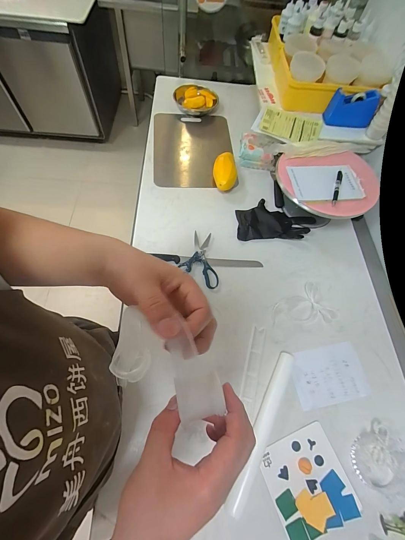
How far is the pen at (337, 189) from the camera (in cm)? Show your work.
Opposite edges: (341, 170), (333, 205)
Actual span across the line of sight ≈ 9.7 cm
Apparent span = √((341 - 333)² + (205 - 170)²) = 36 px
Focal length ≈ 240 px
Distance = focal length × actual span / apparent span = 240 × 9.7 / 36 = 64.7 cm
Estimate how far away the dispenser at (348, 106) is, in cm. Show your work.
Opposite edges: (325, 109), (377, 109)
Actual span across the line of sight ≈ 16.2 cm
Apparent span = 377 - 325 = 52 px
Distance = focal length × actual span / apparent span = 240 × 16.2 / 52 = 74.8 cm
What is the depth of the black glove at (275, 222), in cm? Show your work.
Opposite edges: (237, 222), (316, 219)
Actual span across the line of sight ≈ 24.8 cm
Apparent span = √((316 - 237)² + (222 - 219)²) = 79 px
Distance = focal length × actual span / apparent span = 240 × 24.8 / 79 = 75.3 cm
